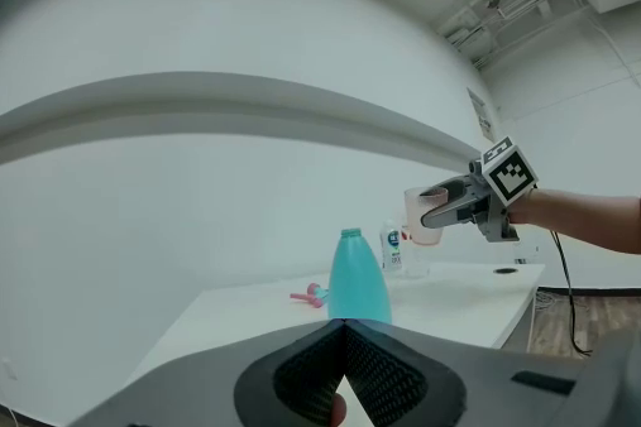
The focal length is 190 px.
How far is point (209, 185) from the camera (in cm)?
59.1
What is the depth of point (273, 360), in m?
0.062
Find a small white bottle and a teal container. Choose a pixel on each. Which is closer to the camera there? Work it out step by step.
Small white bottle: pixel (390, 235), depth ≈ 58.2 cm
Teal container: pixel (359, 296), depth ≈ 19.1 cm
Compare the depths: 19.1 < 58.2
Answer: teal container
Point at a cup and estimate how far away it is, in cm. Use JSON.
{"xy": [421, 198], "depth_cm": 29.5}
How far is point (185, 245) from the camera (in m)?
0.533
